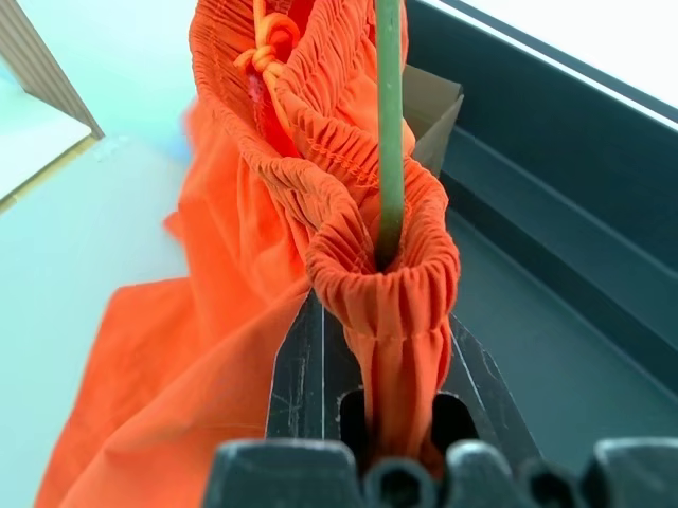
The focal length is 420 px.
Is the gap between the camera and the spot at (134, 171) smaller than 0.9 m?
[1] Yes [2] No
1
The spot at (95, 409) — depth?
[1] 0.301 m [2] 0.574 m
1
If you stretched a string from the spot at (297, 122) straight to the spot at (134, 171), how long would it be?
[1] 0.194 m [2] 0.415 m
2
